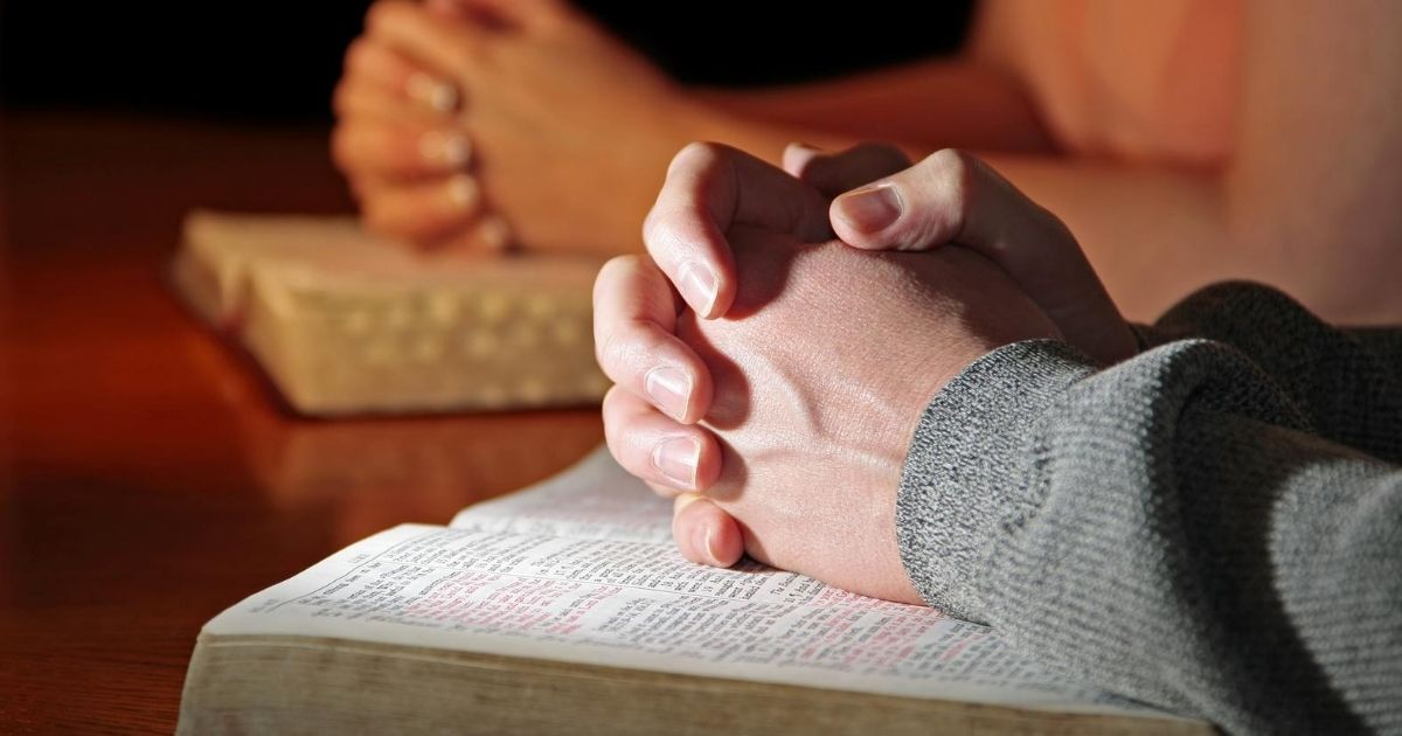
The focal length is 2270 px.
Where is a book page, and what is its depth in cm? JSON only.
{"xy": [646, 616], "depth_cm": 49.1}
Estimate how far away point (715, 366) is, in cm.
56.2
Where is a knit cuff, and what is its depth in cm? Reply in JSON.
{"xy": [974, 467], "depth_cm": 49.0}
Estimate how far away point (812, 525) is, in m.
0.534
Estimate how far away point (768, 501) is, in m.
0.546
